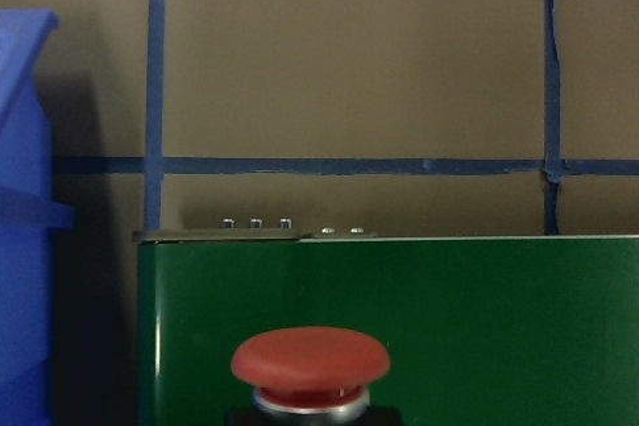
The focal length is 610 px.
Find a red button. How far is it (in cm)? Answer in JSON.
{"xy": [299, 364], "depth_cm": 14.9}
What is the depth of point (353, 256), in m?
0.296
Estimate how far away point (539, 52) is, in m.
0.379
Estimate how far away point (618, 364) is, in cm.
30.0
